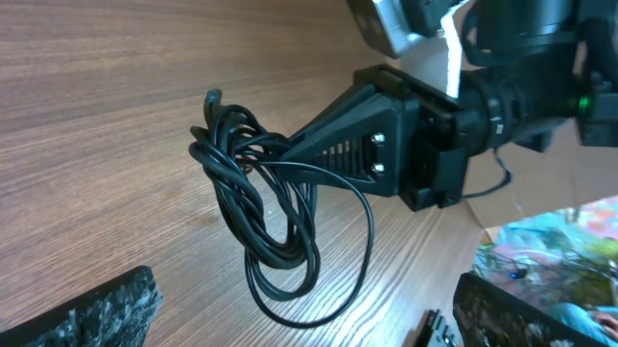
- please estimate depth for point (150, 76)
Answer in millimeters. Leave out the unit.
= 379
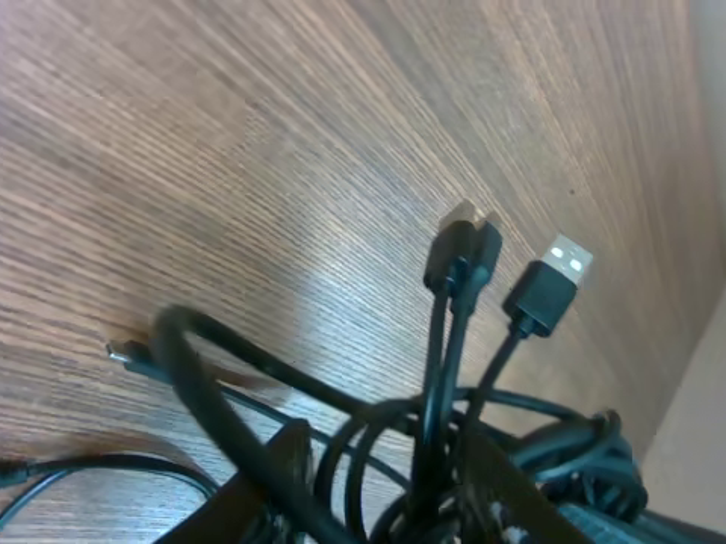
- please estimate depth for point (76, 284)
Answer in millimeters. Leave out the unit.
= 150
